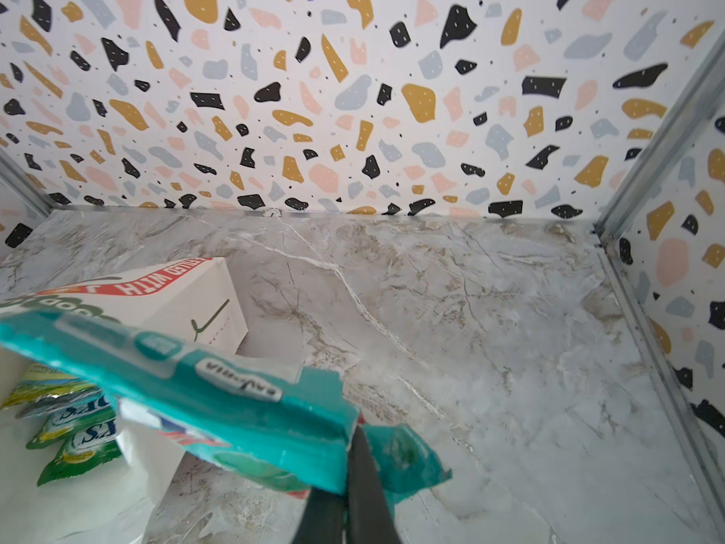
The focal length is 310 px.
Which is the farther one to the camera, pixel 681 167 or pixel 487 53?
pixel 681 167

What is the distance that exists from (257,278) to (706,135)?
0.65m

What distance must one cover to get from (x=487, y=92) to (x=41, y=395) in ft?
2.02

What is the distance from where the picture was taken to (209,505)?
328mm

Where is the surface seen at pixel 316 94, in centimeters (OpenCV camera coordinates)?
(-7.1, -25.3, 46.1)

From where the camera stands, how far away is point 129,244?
58.3cm

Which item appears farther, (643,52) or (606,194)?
(606,194)

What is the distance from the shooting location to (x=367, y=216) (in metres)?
0.60

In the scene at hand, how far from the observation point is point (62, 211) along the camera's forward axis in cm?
66.2

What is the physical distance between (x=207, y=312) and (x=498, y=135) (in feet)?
1.54

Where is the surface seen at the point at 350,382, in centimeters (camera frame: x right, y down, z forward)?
(-1.7, 13.5, 39.8)

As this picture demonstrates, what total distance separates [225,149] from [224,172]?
0.06 m

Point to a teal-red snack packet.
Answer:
[223, 400]

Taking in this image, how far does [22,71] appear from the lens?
0.47 m

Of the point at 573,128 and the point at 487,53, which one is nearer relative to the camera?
the point at 487,53

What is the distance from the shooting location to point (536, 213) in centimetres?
57.0

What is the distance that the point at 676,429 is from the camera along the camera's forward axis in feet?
1.16

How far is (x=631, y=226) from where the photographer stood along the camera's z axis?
52.5 cm
